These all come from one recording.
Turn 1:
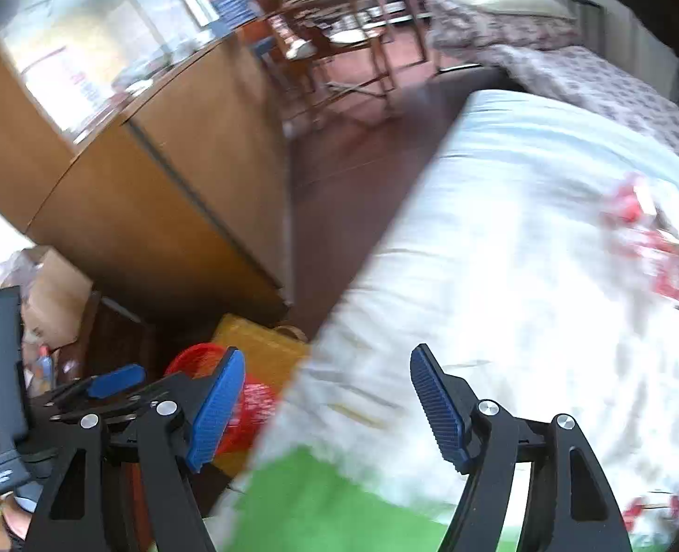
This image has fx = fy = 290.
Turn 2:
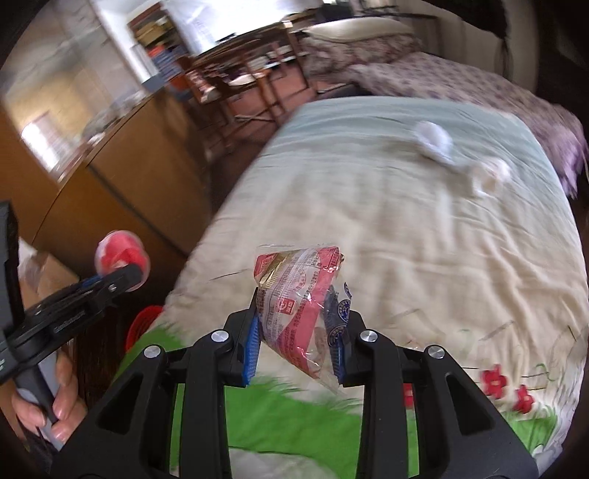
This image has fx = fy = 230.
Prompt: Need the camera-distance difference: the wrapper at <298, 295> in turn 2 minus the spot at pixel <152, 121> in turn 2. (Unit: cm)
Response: -70.3

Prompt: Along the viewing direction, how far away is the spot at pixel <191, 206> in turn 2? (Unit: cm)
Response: 94.3

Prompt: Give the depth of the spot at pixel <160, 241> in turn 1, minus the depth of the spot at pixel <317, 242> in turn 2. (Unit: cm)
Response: 34.2

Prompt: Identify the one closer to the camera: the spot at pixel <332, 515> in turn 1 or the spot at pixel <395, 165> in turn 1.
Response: spot at pixel <332, 515> in turn 1

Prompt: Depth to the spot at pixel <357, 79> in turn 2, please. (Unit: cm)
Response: 95.4

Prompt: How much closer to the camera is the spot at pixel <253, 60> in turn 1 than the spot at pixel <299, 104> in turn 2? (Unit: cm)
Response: 52.4

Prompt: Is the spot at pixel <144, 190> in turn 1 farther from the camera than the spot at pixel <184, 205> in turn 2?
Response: No

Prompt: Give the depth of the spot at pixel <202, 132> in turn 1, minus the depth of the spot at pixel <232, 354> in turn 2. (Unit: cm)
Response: 47.3

